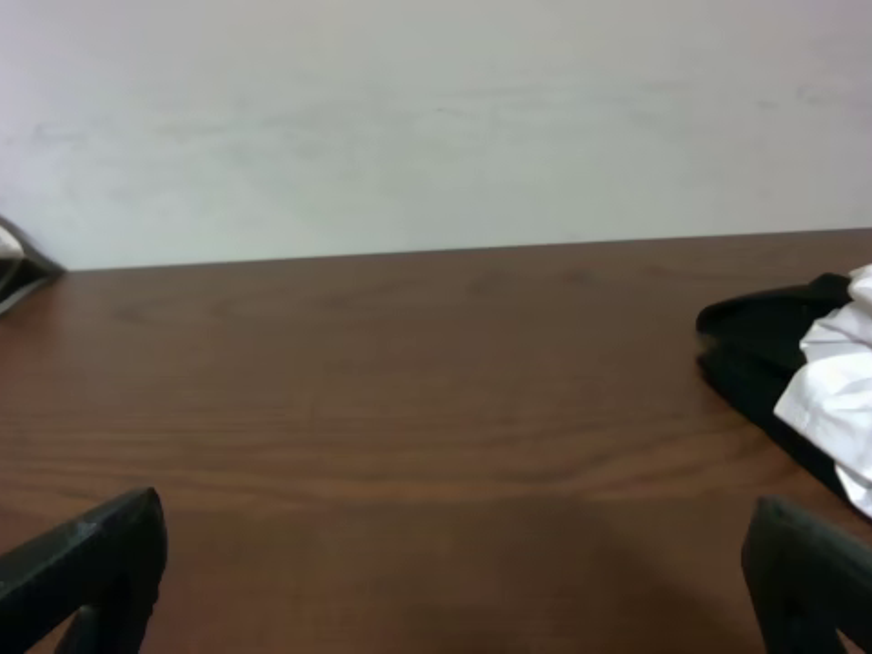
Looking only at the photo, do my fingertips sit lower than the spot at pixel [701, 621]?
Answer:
no
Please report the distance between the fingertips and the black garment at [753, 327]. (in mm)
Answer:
349 millimeters
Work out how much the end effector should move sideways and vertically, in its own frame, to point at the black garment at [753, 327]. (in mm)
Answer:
193 millimeters to the right, then 90 millimeters down
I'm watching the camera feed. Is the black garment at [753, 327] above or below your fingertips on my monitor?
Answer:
above
